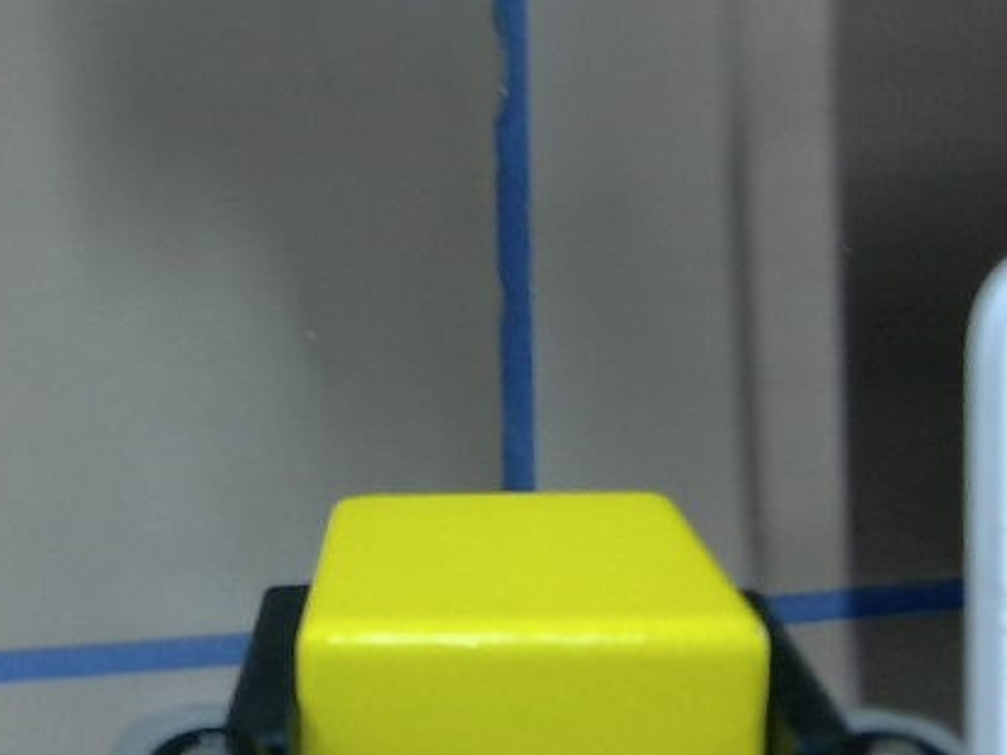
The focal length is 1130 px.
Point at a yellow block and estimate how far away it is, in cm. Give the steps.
Position in the image: (532, 668)
Opposite edges: (299, 680), (765, 680)
Span in pixels = 765 - 299 = 466 px
Actual span: about 5.0 cm
Distance = focal length * actual span / span in pixels = 1130 * 5.0 / 466 = 12.1 cm
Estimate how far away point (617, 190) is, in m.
0.331
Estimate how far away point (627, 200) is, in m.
0.331
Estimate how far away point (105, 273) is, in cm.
32.0
